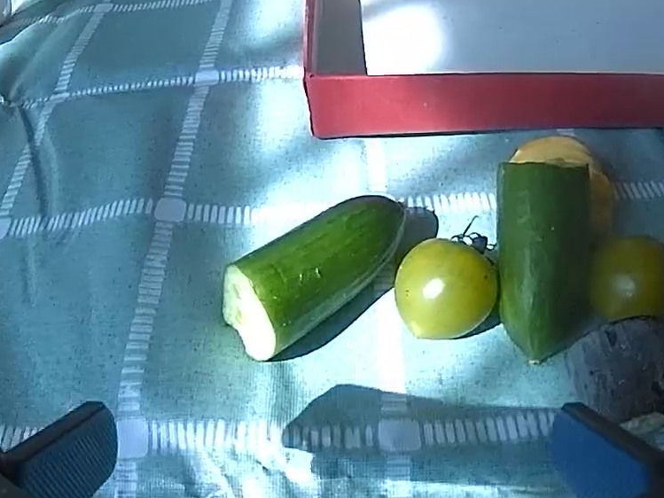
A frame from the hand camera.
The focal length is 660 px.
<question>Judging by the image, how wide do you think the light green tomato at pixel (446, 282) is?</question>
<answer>0.035 m</answer>
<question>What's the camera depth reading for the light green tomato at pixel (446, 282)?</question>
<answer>0.213 m</answer>
